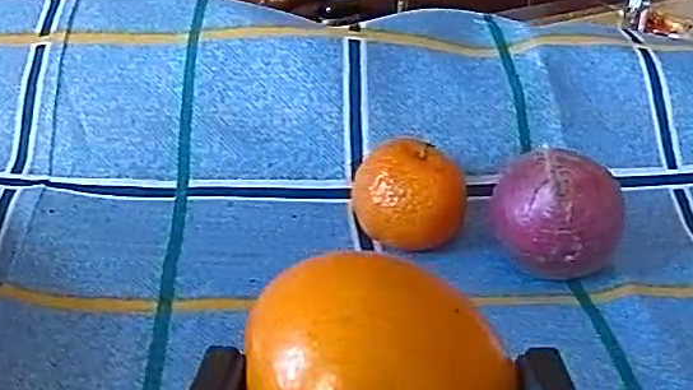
Question: Moving the tangerine toward the purple round fruit located at column 556, row 230: is that a move to the left or to the right in this view?
Answer: right

Question: Based on the photo, is the purple round fruit located at column 556, row 230 too wide to grip with fingers that open to 8 cm? Reply YES or NO.
Answer: NO

